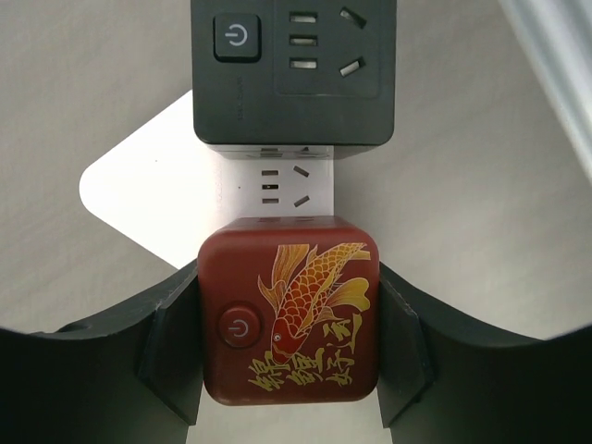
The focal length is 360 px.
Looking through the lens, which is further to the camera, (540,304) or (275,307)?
(540,304)

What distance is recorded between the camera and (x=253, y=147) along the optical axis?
101 mm

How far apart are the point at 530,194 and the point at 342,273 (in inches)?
5.17

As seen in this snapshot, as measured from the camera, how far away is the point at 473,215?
18.6 centimetres

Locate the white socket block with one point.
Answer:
(139, 199)

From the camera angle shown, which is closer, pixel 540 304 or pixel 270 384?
pixel 270 384

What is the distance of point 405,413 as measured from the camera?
0.306 feet

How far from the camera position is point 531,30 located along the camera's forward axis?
6.78 inches

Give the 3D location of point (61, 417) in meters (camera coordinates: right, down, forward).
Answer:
(-0.036, 0.030, 0.055)

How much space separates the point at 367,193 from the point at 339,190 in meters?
0.015

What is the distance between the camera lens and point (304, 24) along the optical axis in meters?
0.091

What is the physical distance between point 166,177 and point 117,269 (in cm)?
9.2

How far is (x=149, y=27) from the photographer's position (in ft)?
0.658

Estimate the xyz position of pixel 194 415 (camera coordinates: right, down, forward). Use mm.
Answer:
(-33, 62, 115)

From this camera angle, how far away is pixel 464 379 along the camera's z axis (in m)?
0.061

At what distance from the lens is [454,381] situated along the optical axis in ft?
0.213

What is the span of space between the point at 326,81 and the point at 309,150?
24 millimetres

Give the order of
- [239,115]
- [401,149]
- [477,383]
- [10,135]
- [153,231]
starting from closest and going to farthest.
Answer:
[477,383]
[239,115]
[153,231]
[401,149]
[10,135]
